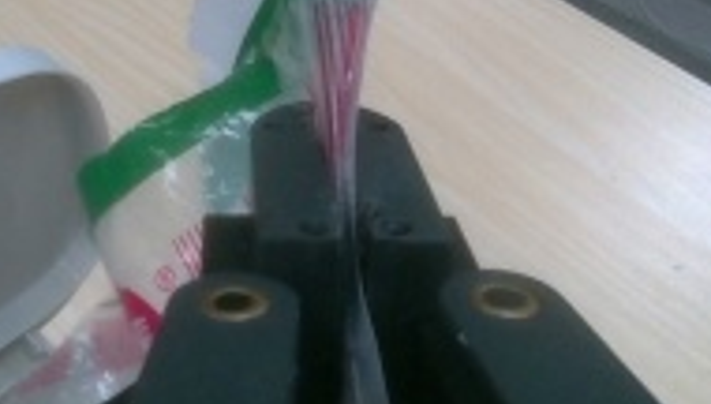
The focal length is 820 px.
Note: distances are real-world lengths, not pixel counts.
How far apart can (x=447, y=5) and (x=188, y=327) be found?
0.452 m

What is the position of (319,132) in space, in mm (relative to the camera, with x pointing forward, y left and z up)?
(104, 5, 9)

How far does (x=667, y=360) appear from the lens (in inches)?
14.10

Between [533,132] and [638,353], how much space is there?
12.5 cm

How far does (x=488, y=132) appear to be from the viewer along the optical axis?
1.399ft

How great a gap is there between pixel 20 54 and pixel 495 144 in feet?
0.995

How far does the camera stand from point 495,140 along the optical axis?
425 mm

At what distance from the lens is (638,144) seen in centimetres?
44.3

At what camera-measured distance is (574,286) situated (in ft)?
1.223

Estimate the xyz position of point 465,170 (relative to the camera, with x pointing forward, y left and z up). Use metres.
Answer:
(0.406, -0.052, 0.016)

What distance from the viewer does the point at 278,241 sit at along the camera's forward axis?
81 mm

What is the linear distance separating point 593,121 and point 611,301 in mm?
115

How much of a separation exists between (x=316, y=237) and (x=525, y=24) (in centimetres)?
44.0

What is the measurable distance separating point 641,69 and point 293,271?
44.8cm

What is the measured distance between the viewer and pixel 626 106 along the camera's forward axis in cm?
46.3

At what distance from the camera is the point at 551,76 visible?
0.467 meters

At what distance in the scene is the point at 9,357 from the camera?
0.620 feet

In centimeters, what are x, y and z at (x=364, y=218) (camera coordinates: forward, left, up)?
(8.5, -0.1, -0.2)
